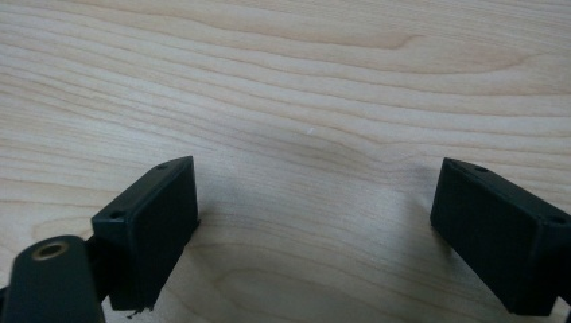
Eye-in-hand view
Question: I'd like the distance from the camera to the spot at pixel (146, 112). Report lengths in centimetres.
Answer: about 12 centimetres

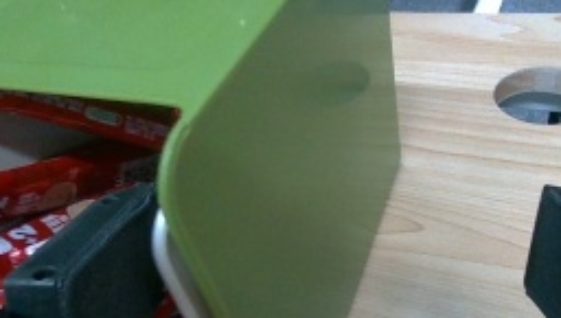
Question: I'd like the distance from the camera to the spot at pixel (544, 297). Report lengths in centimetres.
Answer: about 9 centimetres

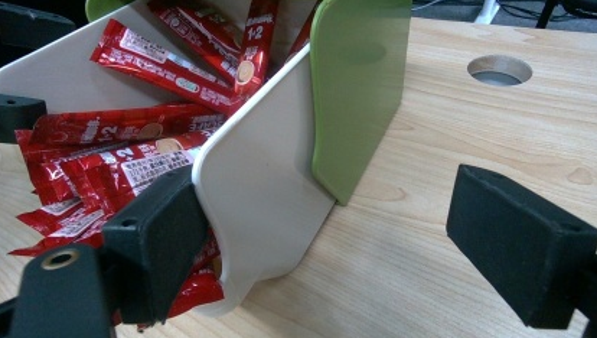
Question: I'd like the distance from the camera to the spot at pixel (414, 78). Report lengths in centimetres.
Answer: about 29 centimetres

